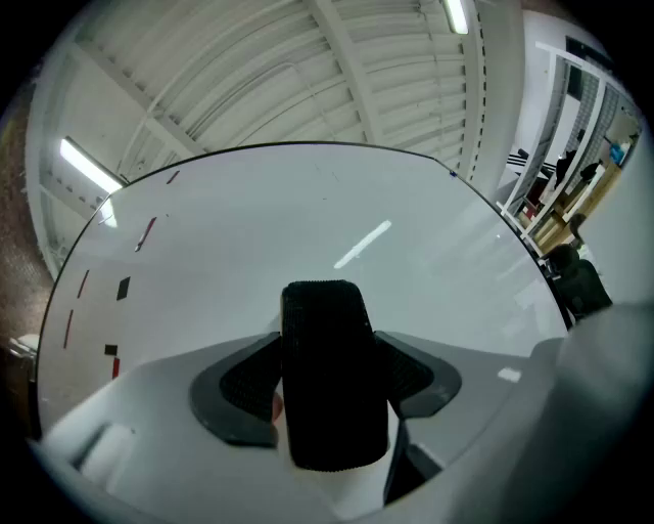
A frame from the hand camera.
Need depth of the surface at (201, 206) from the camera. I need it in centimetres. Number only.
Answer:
18.2
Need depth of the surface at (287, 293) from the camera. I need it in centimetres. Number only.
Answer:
10.9
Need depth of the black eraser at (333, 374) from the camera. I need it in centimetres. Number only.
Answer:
8.8
